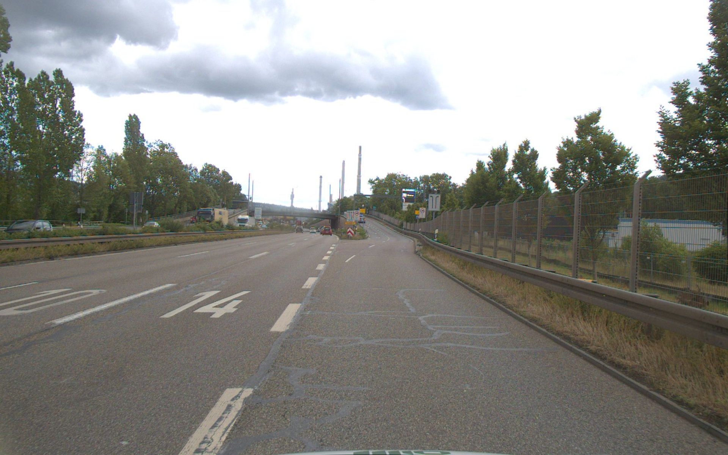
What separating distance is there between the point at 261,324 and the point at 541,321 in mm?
4226

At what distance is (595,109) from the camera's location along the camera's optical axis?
1909cm

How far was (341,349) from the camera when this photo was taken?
24.2 feet

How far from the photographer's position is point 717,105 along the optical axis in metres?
10.5

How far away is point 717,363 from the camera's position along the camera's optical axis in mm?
5912

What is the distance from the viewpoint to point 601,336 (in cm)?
765

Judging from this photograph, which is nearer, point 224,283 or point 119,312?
point 119,312

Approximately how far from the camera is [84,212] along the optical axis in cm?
7823

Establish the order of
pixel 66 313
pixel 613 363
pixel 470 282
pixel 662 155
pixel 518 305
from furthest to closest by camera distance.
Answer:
pixel 470 282 > pixel 662 155 > pixel 518 305 > pixel 66 313 > pixel 613 363

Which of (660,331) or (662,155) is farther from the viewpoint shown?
(662,155)

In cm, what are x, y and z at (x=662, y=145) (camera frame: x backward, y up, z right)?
(-1192, 146, 569)

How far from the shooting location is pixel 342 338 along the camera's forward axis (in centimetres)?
800

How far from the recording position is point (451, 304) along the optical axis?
11.8 m

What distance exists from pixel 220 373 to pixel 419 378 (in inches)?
78.0

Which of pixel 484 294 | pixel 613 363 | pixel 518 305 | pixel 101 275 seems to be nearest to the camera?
pixel 613 363

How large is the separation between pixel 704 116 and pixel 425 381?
26.3 ft

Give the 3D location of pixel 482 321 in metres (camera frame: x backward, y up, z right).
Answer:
(-9.78, -1.49, 1.81)

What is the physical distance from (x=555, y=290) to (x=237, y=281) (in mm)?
8222

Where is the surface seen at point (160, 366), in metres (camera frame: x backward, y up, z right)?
(-6.30, -1.40, -2.16)

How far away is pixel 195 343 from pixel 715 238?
6.48 meters

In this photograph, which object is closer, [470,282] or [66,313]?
[66,313]

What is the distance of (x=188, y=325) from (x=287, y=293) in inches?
178

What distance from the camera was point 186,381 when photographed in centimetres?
584
